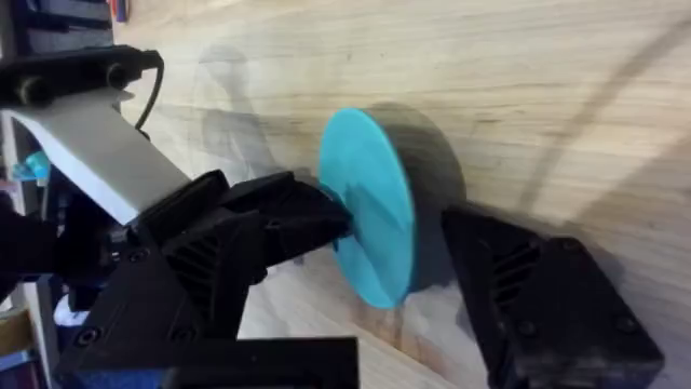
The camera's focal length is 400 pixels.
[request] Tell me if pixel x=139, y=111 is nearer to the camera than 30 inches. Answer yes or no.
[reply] Yes
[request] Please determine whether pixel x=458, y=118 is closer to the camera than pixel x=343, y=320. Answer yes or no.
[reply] Yes
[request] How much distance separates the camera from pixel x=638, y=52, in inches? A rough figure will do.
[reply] About 6 inches
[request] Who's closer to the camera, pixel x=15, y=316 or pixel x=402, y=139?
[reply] Pixel x=402, y=139
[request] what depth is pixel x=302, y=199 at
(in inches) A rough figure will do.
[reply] About 10 inches
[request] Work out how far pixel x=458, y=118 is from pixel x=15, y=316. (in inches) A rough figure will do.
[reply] About 107 inches
